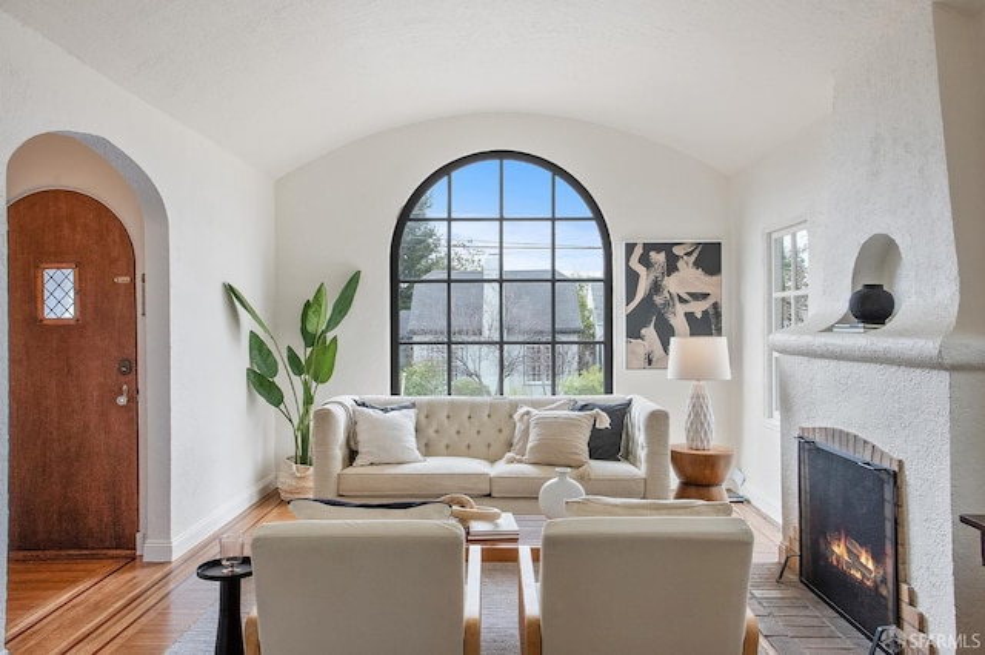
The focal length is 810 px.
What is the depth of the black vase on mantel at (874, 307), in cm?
341.2
